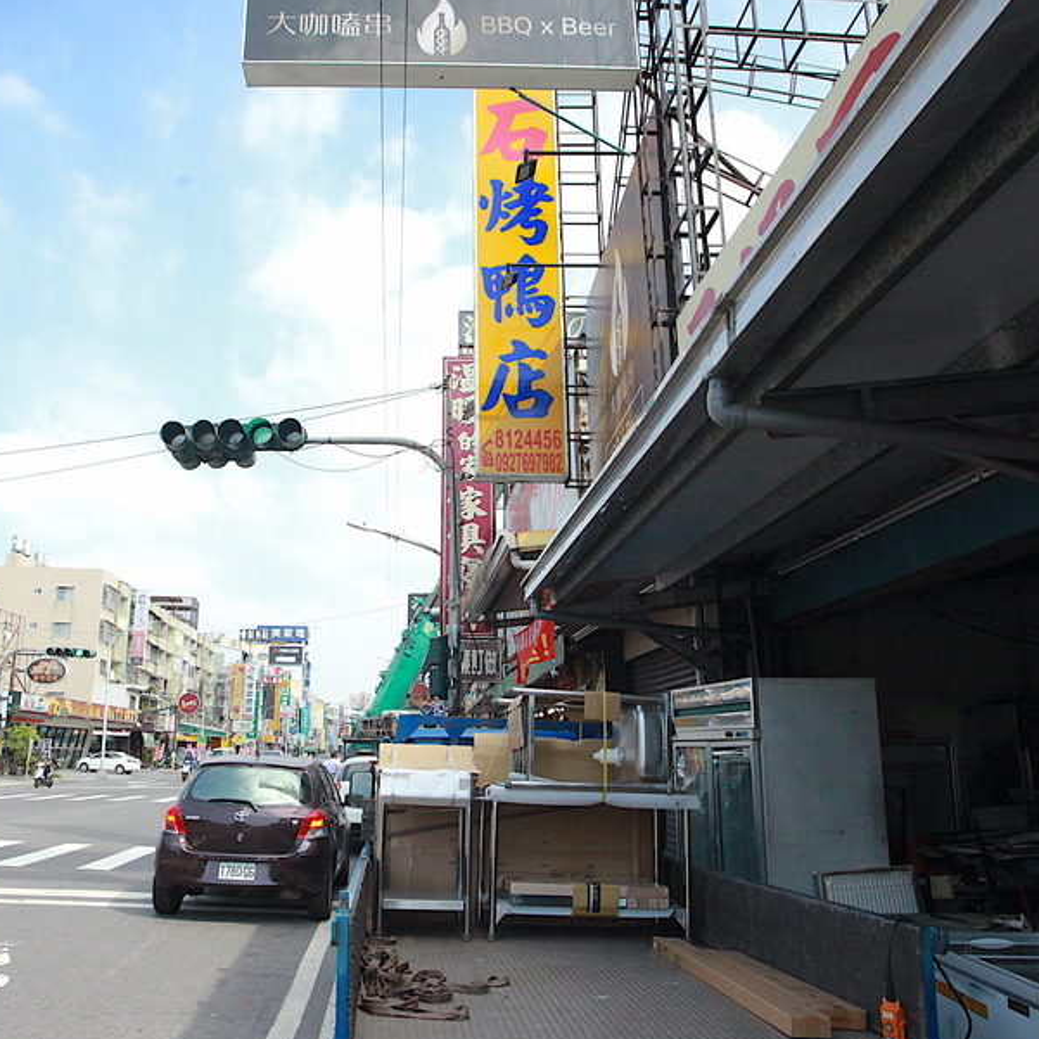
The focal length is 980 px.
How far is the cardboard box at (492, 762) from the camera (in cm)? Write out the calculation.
Opposite edges: (491, 731), (491, 784)
Actual size ~ 36.4 cm
Apparent size = 784 - 731 = 53 px
Depth = focal length * actual size / apparent size = 980 * 36.4 / 53 = 673.1 cm
